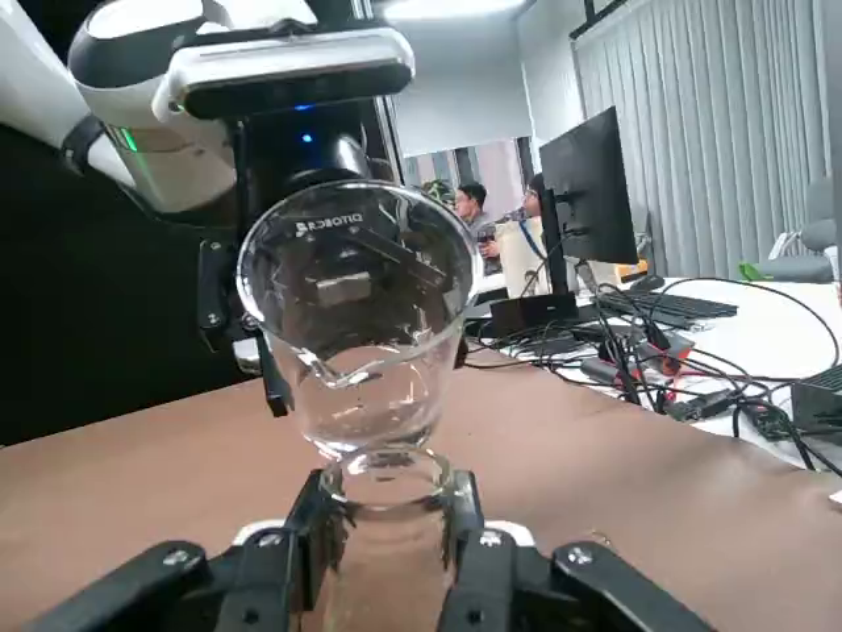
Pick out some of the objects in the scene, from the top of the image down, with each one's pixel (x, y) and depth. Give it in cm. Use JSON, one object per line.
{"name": "black computer monitor", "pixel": [586, 206], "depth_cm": 120.9}
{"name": "black computer mouse", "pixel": [649, 283], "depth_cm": 147.3}
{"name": "black keyboard", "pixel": [671, 310], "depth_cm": 105.8}
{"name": "tangled black cable", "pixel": [619, 354], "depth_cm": 75.5}
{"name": "tangled black cable", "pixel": [545, 361], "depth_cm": 98.2}

